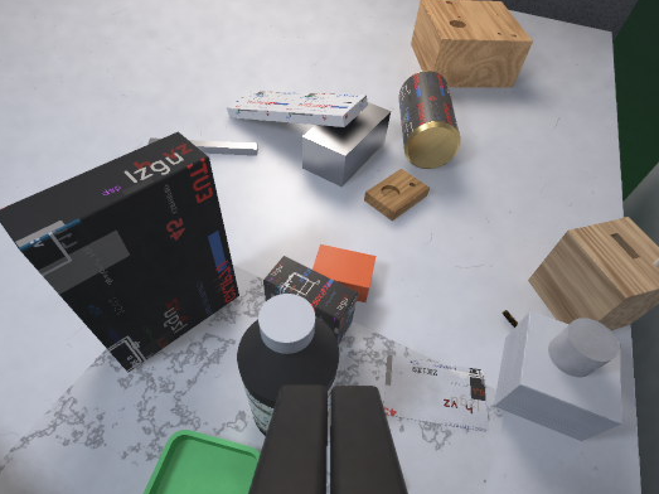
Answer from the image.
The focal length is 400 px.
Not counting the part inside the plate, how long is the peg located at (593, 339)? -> 1in
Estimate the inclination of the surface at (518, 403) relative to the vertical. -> 0°
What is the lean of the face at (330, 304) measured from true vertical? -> 90°
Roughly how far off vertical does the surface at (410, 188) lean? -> 89°
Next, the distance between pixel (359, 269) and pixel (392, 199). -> 5in
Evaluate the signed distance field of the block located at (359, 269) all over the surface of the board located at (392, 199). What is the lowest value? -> 3in
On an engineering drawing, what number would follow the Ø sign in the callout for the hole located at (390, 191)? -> 1in
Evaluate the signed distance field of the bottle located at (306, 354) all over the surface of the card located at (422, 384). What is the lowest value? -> 2in
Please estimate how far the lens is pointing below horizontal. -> 49°
